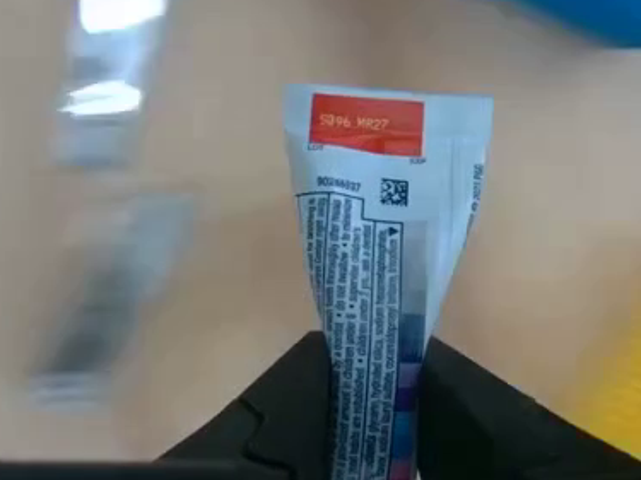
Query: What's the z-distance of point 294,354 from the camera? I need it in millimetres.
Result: 92 millimetres
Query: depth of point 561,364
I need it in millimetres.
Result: 269 millimetres
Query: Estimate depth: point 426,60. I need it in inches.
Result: 9.3 inches
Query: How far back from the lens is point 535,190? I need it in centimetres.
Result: 26.0 centimetres
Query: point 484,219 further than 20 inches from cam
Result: no
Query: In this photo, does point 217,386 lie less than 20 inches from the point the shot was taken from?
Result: yes
